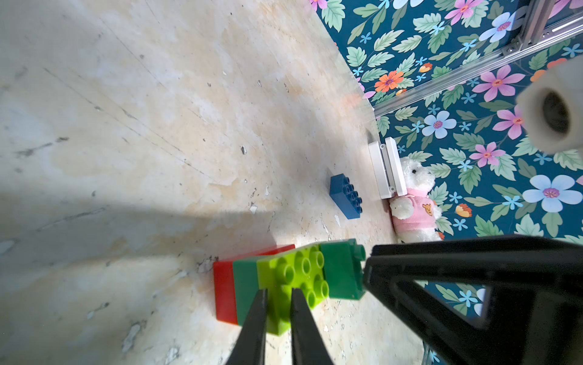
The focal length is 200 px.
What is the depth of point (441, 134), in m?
0.68
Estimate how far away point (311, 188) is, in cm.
22.6
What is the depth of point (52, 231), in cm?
7.4
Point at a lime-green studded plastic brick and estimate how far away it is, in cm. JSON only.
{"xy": [292, 269], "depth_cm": 9.3}
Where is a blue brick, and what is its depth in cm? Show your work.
Position in the image: (343, 193)
Endpoints: (332, 176), (359, 217)
Size in pixels = √((359 − 332)² + (217 − 176)²) = 49 px
Actual size ≈ 6.7 cm
Distance = focal length × actual size / size in pixels = 200 × 6.7 / 49 = 27.3 cm
